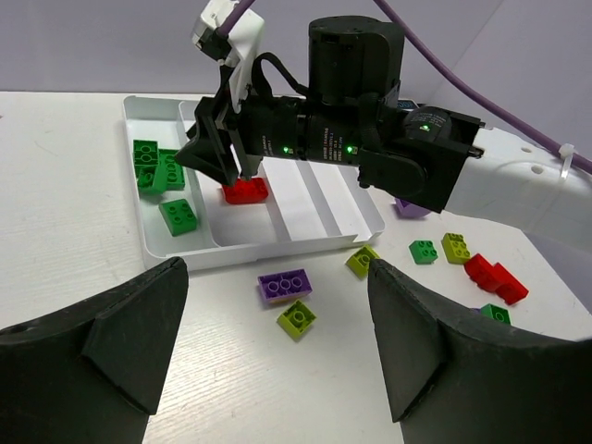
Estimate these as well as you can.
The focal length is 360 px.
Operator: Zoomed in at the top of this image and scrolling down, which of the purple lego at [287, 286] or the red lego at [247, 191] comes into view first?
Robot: the red lego
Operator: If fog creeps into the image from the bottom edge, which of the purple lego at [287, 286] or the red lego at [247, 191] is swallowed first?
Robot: the purple lego
